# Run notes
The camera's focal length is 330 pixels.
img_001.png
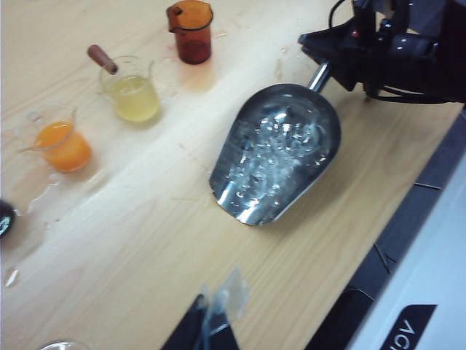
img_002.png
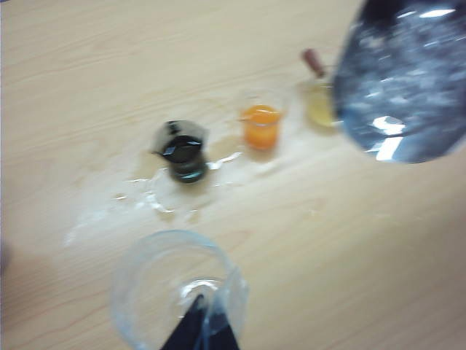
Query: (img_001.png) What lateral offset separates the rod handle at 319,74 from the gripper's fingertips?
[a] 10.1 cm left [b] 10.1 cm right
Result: [b] 10.1 cm right
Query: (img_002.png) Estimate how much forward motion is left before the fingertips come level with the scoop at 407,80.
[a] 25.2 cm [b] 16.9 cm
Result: [b] 16.9 cm
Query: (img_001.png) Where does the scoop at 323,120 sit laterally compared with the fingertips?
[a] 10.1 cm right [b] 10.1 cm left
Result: [a] 10.1 cm right
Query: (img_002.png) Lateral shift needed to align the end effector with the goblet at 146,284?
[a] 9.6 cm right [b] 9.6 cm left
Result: [b] 9.6 cm left
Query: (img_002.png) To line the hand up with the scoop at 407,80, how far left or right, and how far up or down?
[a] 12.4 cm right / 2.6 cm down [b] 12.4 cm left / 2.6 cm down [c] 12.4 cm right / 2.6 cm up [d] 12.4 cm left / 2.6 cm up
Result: [c] 12.4 cm right / 2.6 cm up
